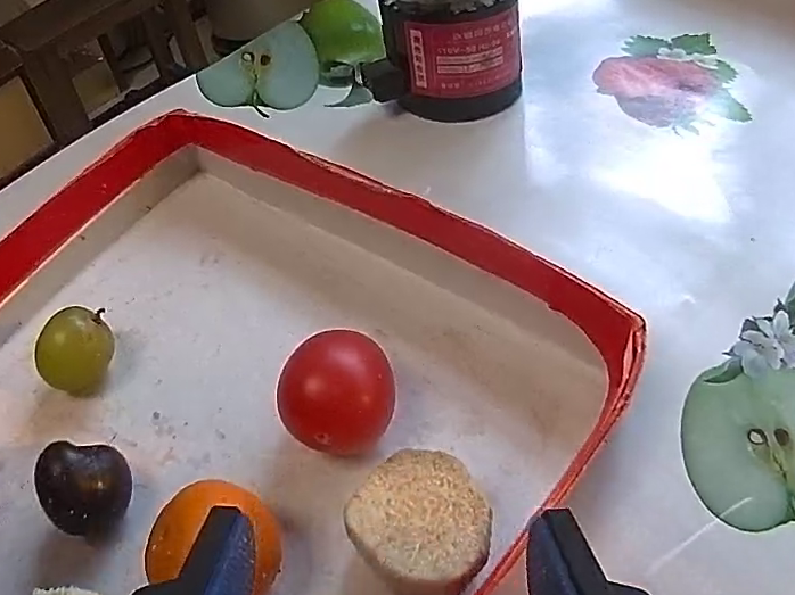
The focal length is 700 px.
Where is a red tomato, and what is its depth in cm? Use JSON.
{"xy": [339, 379], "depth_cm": 17.7}
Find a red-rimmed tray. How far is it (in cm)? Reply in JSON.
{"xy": [219, 241], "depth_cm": 25.4}
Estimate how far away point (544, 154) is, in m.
0.265
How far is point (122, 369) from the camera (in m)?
0.225
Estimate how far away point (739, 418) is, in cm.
18.3
